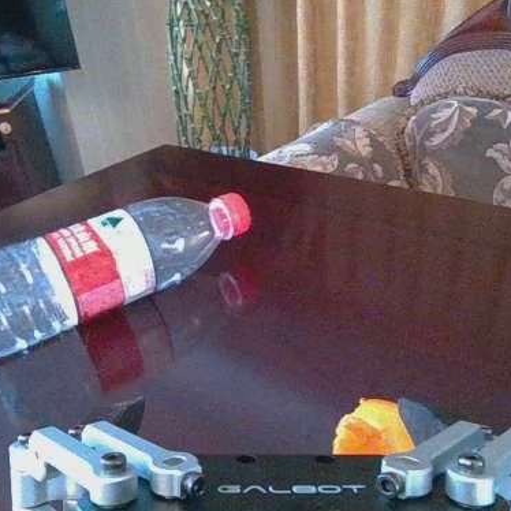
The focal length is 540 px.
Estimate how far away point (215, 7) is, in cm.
181.1
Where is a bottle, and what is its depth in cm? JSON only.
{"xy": [21, 294], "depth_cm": 31.4}
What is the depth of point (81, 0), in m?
2.349
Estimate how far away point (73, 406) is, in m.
0.295
